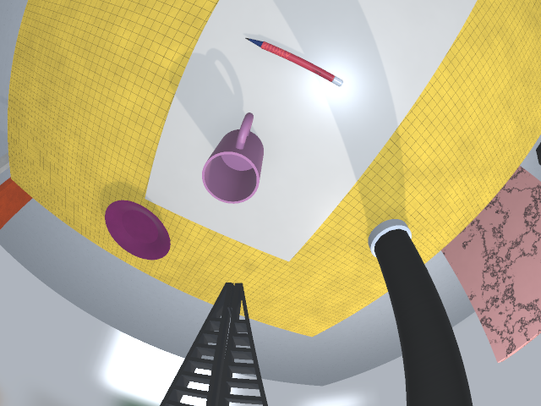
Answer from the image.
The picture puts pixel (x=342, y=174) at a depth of 356 millimeters.
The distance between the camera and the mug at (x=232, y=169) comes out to 351 millimeters.
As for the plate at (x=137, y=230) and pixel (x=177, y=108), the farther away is the plate at (x=137, y=230).
